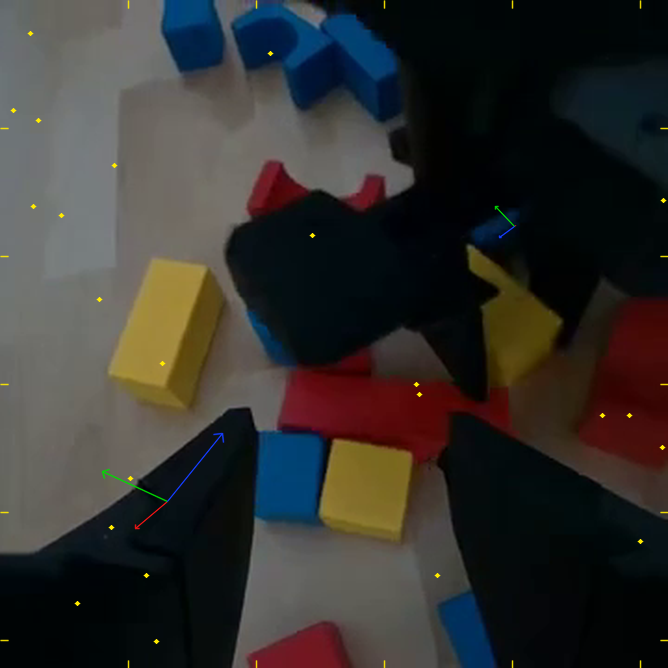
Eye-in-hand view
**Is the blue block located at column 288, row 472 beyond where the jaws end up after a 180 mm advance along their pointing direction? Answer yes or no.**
no

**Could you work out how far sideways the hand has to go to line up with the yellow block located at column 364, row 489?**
right by 17 mm

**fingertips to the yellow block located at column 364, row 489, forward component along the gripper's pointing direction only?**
89 mm

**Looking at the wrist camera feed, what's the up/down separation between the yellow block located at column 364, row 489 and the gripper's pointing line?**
down by 73 mm

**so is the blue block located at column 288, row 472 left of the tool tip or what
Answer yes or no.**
yes

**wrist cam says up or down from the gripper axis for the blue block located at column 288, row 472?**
down

